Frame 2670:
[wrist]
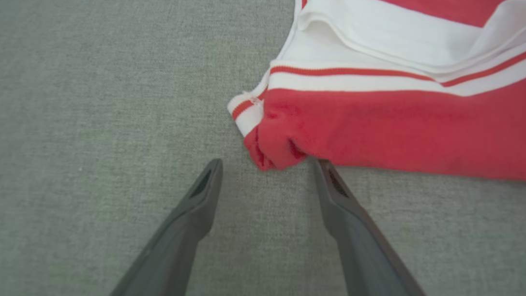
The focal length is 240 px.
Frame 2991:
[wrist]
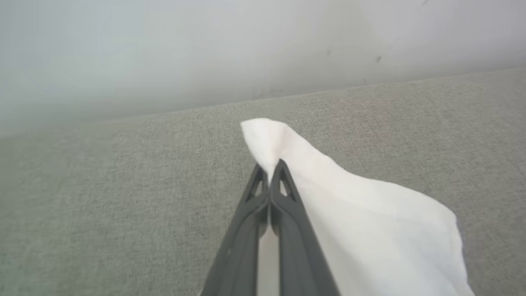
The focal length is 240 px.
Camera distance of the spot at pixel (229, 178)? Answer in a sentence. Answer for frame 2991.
Seen from the camera, the spot at pixel (229, 178) lies at a depth of 15.8 centimeters.
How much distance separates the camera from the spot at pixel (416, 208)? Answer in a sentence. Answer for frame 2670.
From the lens, the spot at pixel (416, 208) is about 9.6 centimeters away.
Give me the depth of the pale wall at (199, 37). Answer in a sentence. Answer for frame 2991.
The picture puts the pale wall at (199, 37) at a depth of 26.8 centimeters.
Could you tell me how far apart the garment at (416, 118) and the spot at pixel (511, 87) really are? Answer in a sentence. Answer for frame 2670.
The segment joining the garment at (416, 118) and the spot at pixel (511, 87) has a length of 5.6 centimeters.
